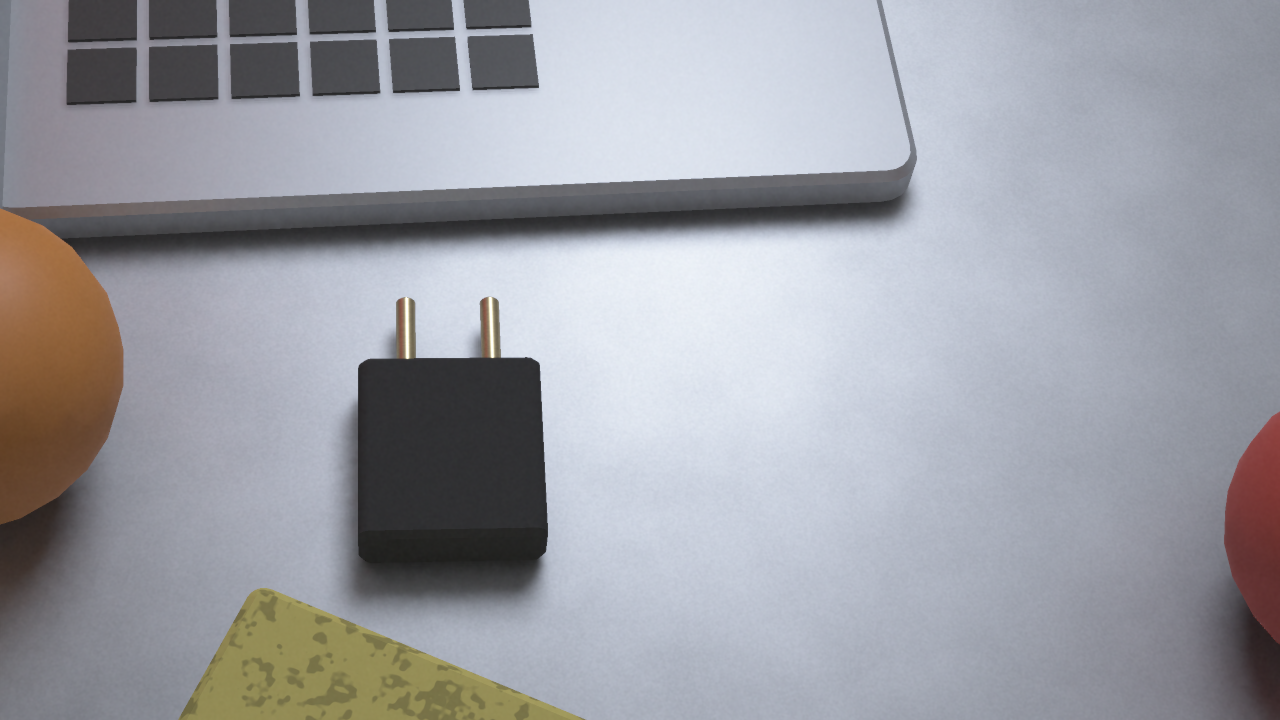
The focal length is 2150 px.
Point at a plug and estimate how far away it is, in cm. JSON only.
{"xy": [450, 452], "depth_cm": 46.2}
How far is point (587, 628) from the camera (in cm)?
45.8
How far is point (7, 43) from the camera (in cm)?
51.1
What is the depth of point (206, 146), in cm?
50.2
